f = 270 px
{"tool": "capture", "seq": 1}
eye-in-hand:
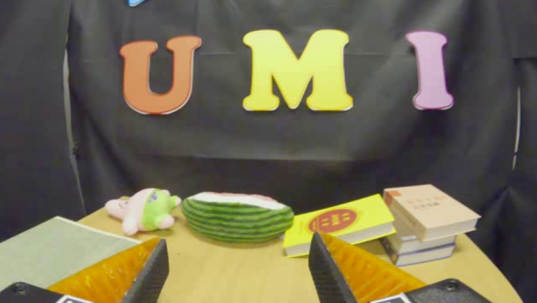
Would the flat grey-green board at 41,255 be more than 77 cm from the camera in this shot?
no
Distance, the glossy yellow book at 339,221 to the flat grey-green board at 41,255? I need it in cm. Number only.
67
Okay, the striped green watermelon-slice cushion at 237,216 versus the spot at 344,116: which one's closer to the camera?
striped green watermelon-slice cushion at 237,216
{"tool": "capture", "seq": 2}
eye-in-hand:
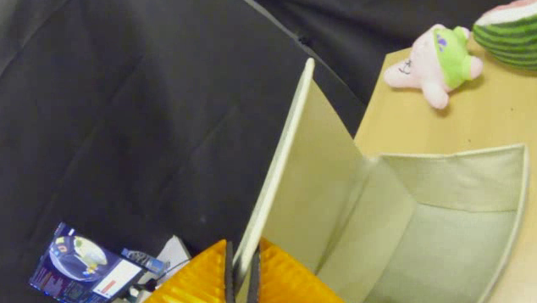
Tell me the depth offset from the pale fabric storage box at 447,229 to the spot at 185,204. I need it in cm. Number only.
66
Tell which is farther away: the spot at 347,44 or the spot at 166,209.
spot at 166,209
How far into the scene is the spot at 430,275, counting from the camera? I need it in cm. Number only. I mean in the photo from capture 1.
47
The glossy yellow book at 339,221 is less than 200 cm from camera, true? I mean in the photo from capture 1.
yes
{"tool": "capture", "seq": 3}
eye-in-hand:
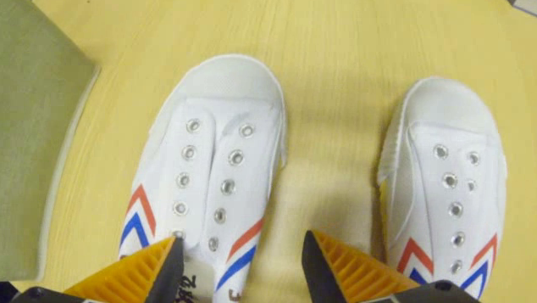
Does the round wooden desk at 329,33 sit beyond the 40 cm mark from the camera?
no
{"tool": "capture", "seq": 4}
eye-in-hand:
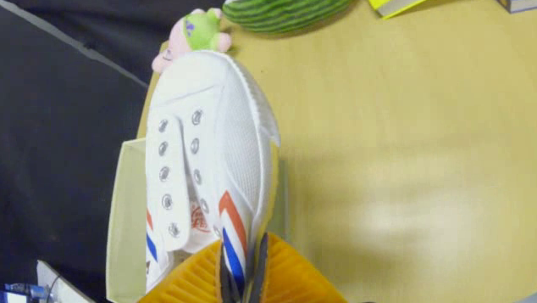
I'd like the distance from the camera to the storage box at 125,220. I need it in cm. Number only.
34
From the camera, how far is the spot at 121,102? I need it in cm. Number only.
93
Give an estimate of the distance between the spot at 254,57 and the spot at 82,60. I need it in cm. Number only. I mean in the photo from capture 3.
17
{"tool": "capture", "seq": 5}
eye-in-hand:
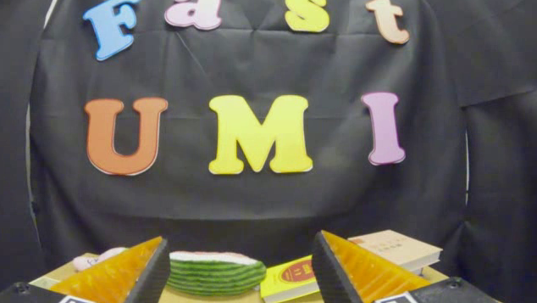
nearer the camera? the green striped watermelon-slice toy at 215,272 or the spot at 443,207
green striped watermelon-slice toy at 215,272
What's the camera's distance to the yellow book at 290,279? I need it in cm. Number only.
64
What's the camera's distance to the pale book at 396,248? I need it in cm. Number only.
67
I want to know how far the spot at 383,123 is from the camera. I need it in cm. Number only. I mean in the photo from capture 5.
95
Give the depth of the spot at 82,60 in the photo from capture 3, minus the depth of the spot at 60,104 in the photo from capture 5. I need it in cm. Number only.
-57
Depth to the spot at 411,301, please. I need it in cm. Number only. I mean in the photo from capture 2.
30
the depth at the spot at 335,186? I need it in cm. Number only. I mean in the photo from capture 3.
17
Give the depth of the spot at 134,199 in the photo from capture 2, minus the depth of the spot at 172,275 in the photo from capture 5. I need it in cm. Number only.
31
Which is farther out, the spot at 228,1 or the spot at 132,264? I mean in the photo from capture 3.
spot at 228,1
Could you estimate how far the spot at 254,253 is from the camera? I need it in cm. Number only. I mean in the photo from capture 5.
87
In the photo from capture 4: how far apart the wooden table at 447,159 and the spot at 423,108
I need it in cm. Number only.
9
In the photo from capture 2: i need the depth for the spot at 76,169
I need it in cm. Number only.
76
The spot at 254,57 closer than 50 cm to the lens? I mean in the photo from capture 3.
yes
